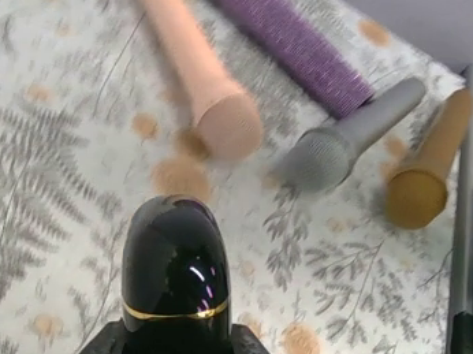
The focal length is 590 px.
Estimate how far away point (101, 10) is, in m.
0.491
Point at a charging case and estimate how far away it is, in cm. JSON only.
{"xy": [178, 289], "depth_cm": 11.3}
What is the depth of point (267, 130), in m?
0.495
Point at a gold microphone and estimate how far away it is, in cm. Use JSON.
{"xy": [431, 168], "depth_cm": 48.0}
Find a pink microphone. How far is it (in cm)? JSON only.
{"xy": [193, 51], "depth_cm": 45.8}
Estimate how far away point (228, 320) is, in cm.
12.3
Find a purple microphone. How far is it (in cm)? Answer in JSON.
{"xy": [280, 18], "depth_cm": 53.0}
